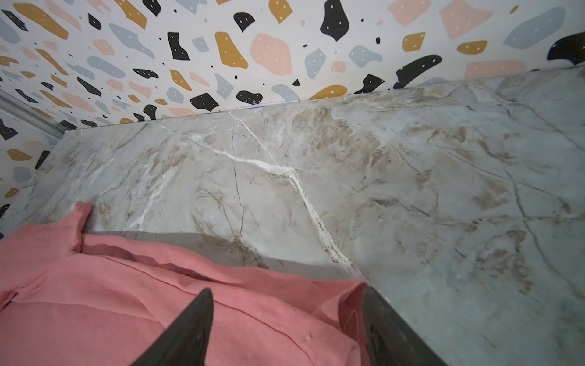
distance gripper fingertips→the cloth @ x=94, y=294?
Around 12.7 inches
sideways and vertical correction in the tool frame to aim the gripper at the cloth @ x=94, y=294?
Left: 10.0 inches, down: 6.3 inches
